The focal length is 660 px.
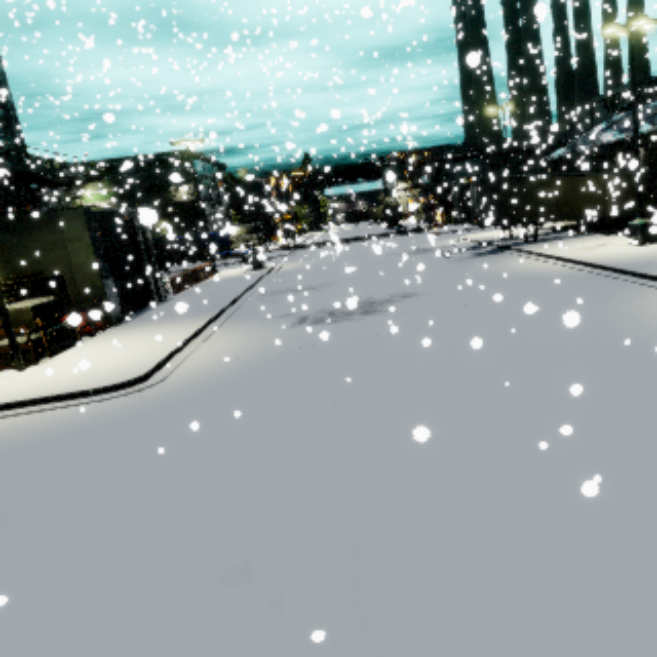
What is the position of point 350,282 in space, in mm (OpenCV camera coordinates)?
(1372, -2343, 35233)

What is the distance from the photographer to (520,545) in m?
6.46

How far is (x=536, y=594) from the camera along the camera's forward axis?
5587 millimetres

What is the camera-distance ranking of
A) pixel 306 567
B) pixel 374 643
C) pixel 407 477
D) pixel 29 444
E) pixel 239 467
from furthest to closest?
1. pixel 29 444
2. pixel 239 467
3. pixel 407 477
4. pixel 306 567
5. pixel 374 643

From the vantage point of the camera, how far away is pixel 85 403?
17.0 metres

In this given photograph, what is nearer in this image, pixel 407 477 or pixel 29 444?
pixel 407 477

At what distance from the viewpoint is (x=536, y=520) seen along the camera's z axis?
6886mm

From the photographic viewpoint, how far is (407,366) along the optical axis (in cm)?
1498

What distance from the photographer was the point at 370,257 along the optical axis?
1997 inches

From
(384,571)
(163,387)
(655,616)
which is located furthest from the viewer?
(163,387)

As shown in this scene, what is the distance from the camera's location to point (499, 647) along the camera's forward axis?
16.5ft

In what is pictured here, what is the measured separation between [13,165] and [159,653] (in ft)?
113

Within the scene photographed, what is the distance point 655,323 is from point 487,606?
455 inches

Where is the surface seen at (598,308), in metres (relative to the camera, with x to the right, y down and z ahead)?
(7.67, -0.55, 17.61)

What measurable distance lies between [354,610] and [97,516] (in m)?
4.96

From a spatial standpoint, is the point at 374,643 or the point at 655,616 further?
the point at 374,643

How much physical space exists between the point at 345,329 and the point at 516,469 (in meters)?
13.1

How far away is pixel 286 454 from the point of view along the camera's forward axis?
35.0 ft

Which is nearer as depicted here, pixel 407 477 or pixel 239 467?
pixel 407 477

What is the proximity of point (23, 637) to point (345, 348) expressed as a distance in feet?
39.8

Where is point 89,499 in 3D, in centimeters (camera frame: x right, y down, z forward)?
(-342, 258, 1042)

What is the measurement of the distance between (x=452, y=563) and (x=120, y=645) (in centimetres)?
320

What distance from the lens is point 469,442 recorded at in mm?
9606
